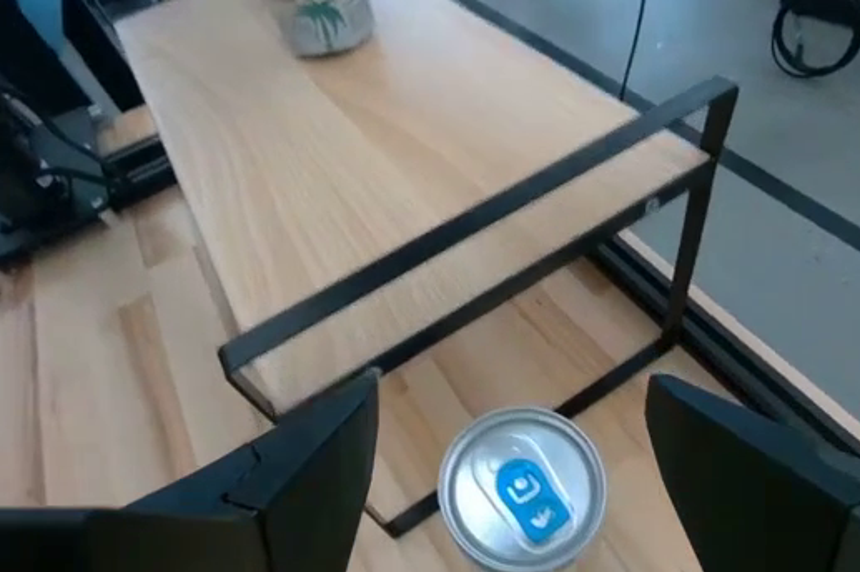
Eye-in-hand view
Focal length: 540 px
Sideways adjustment for the lid at 524,488? Answer: Looks like 0.7 centimetres right.
How far forward along the tool axis does the lid at 524,488 sit relative to the gripper's fingertips? Answer: 4.0 centimetres forward.
